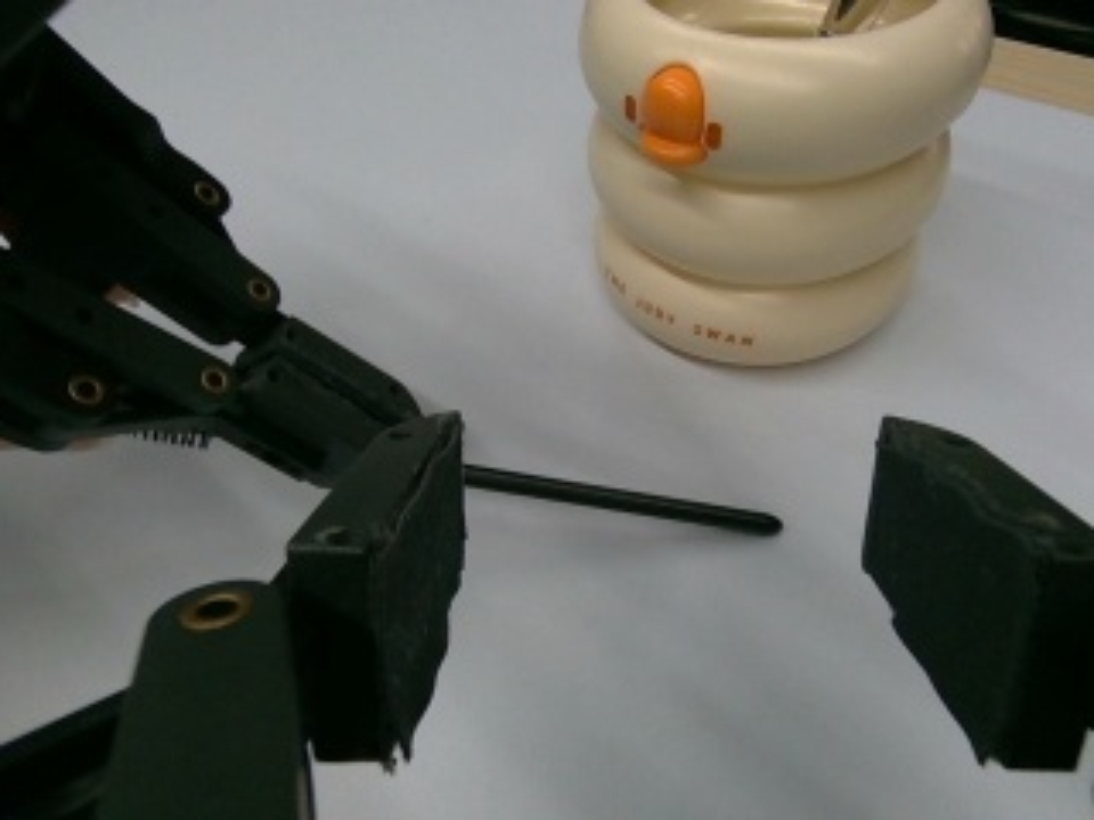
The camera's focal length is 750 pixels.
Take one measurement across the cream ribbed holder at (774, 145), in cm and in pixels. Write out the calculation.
True span ~ 9.3 cm
Edges: (593, 182), (941, 182)
Apparent span = 941 - 593 = 348 px
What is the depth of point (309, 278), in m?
0.276
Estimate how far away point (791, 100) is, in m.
0.162
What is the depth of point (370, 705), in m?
0.070
